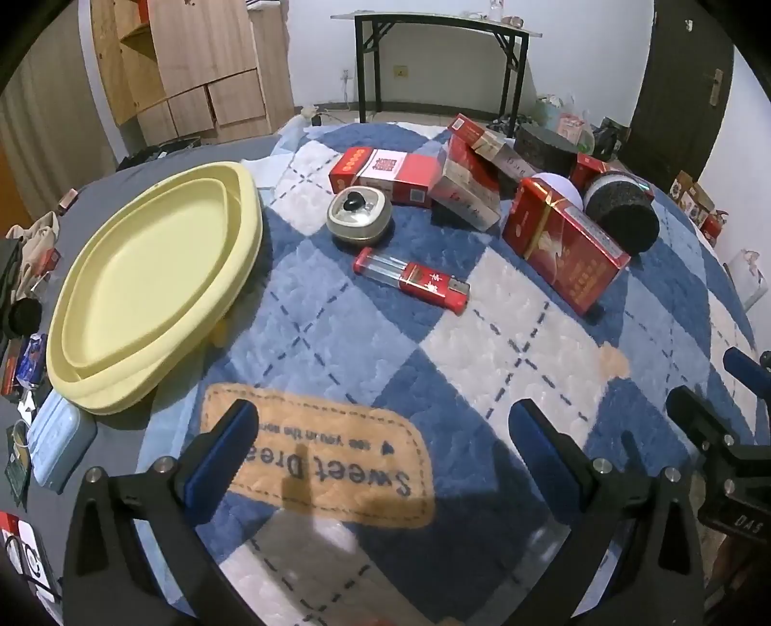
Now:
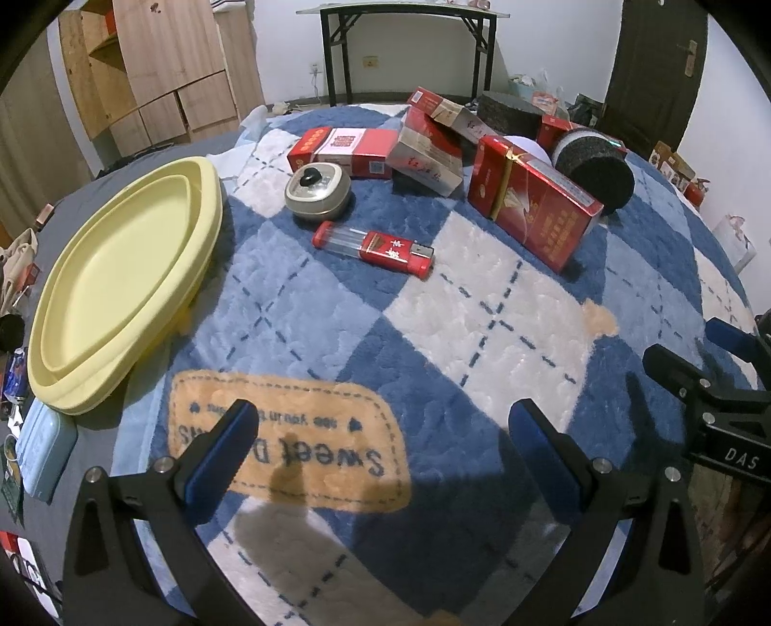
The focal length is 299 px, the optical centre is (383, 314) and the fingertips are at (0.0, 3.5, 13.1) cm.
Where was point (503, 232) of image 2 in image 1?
[534, 271]
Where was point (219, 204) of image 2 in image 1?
[259, 218]
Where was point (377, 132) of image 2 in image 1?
[418, 158]
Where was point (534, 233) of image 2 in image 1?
[563, 276]
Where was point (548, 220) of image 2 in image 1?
[577, 266]
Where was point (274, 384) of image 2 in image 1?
[311, 404]
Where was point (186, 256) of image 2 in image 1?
[228, 270]
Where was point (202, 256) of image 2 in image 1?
[243, 271]
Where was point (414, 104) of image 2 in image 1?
[455, 132]
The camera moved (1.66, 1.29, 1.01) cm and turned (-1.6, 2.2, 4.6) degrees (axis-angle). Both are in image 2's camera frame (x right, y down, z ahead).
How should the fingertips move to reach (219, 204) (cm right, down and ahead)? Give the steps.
In image 1: (259, 218)
Lens distortion: too large to triangulate
Depth ≈ 19.4 cm
Right of the camera ≈ -12.7 cm
Down from the camera ≈ -8.5 cm
Offset = (right, down, depth) - fingertips = (-12.7, -8.5, 19.4) - (0.0, 3.5, 13.1) = (-12.7, -12.0, 6.3) cm
Is that point where the fingertips would close? no
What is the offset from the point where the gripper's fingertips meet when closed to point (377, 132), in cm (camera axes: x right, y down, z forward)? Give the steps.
In image 1: (418, 158)
Lens distortion: too large to triangulate
Depth ≈ 23.9 cm
Right of the camera ≈ -0.6 cm
Down from the camera ≈ -16.9 cm
Offset = (right, down, depth) - fingertips = (-0.6, -16.9, 23.9) - (0.0, 3.5, 13.1) = (-0.6, -20.4, 10.8) cm
Is that point where the fingertips would close? no
